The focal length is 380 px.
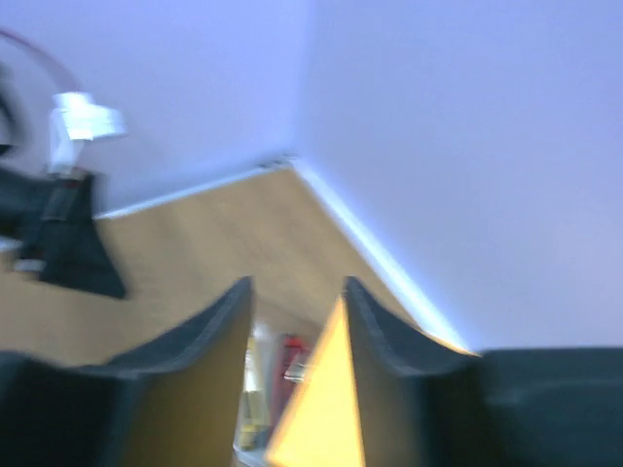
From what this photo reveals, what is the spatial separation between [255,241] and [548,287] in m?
0.391

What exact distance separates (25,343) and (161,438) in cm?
50.4

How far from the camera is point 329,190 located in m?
0.693

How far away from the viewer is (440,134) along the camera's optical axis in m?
0.456

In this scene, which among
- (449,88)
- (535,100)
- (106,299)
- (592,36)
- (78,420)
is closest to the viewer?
(78,420)

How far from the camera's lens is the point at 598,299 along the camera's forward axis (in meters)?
0.364

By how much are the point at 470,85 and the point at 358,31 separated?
189 millimetres

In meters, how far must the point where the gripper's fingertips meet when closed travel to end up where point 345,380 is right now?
0.209

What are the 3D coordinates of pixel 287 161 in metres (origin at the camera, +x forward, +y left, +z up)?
(0.746, 0.052, 0.145)

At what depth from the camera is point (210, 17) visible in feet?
1.634

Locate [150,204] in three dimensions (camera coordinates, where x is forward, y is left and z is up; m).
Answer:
(0.621, 0.267, 0.050)

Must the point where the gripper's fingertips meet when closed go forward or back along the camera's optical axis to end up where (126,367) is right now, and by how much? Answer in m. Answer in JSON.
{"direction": "back", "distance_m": 0.082}

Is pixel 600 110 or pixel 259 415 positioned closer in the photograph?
pixel 600 110

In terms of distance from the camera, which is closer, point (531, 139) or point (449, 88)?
point (531, 139)

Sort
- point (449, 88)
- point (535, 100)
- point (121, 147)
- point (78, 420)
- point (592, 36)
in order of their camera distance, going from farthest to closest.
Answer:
1. point (121, 147)
2. point (449, 88)
3. point (535, 100)
4. point (592, 36)
5. point (78, 420)

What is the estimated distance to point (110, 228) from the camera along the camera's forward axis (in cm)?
56.5

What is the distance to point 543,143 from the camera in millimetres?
358

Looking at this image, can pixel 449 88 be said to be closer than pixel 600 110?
No

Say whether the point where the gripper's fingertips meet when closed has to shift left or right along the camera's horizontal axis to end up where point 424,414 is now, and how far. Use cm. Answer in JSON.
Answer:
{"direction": "right", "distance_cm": 2.0}

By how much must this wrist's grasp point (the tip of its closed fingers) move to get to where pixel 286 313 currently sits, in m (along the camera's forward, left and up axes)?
(0.371, 0.031, -0.087)

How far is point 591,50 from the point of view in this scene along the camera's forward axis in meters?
0.301

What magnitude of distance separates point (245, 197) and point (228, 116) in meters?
0.137

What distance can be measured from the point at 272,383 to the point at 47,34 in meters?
0.469

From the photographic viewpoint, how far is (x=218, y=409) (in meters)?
0.088

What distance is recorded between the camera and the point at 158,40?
0.484m

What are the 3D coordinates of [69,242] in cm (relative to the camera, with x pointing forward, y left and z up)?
(31.0, 20.0, -0.6)

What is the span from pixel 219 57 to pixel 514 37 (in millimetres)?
384
